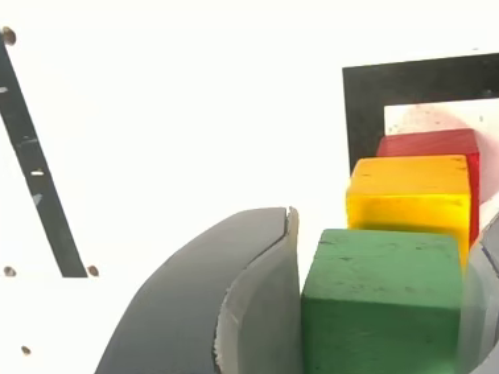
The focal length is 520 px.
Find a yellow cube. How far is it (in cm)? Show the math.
Position in the image: (409, 192)
Edges: (347, 210), (469, 210)
Size in pixels = 469 − 347 = 122 px
Real size ≈ 3.9 cm
Depth = focal length × real size ÷ size in pixels = 520 × 3.9 ÷ 122 = 16.6 cm
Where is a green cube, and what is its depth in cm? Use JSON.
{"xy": [407, 335], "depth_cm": 11.7}
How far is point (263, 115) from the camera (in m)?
0.249
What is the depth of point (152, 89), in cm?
25.5
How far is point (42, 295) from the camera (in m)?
0.341
